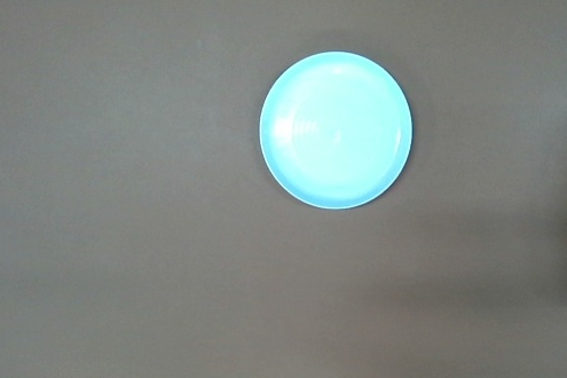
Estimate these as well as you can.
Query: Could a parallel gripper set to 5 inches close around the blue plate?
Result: no
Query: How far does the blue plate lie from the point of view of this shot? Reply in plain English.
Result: 21.5 inches.
